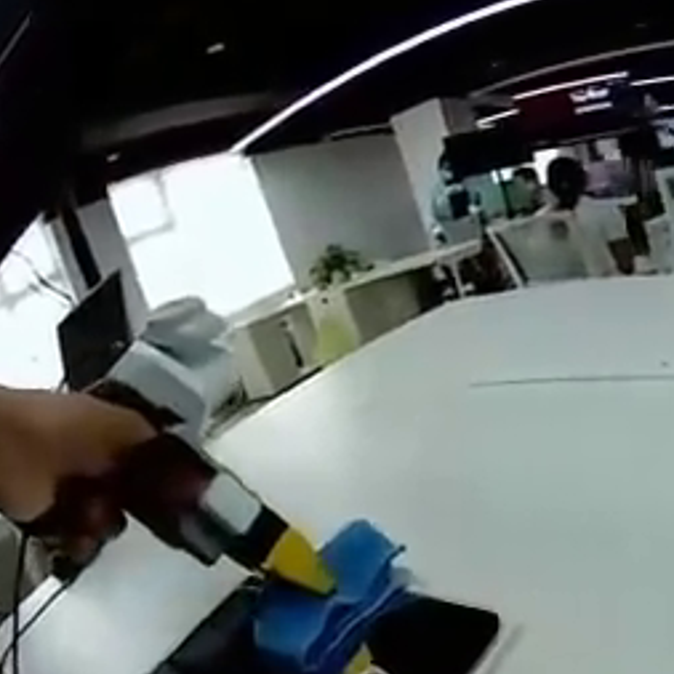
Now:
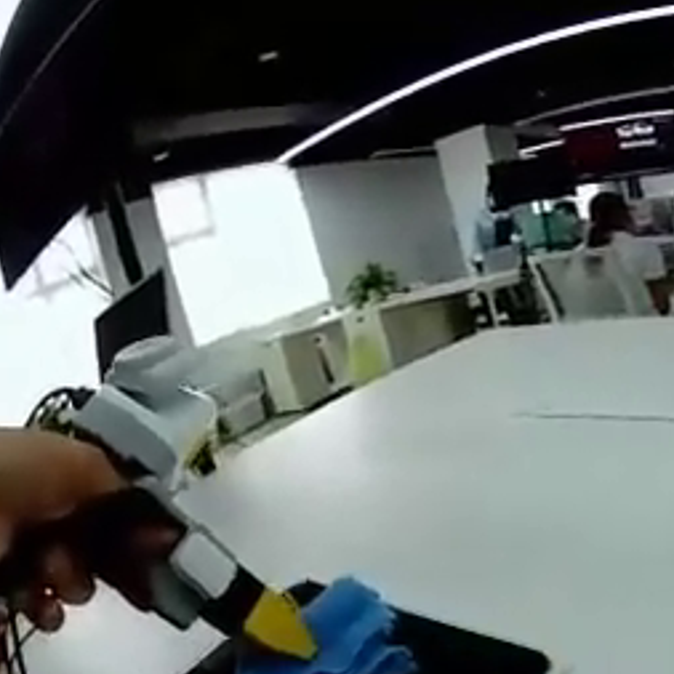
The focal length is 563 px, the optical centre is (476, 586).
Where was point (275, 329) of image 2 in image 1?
[241, 317]
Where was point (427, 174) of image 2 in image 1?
[384, 152]
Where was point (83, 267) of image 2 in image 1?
[42, 275]
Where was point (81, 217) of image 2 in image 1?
[38, 224]
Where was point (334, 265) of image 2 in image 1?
[295, 249]
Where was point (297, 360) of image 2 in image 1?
[265, 346]
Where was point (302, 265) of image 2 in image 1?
[263, 251]
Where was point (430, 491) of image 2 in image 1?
[391, 464]
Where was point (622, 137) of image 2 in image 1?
[576, 102]
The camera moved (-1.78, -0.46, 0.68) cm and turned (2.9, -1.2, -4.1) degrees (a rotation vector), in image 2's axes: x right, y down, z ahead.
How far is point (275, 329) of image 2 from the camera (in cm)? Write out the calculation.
In image 1: (241, 317)
Lens distortion: too large to triangulate
Depth ≈ 435.0 cm
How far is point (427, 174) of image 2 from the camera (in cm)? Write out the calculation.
In image 1: (384, 152)
Lens distortion: too large to triangulate
Depth ≈ 499.1 cm
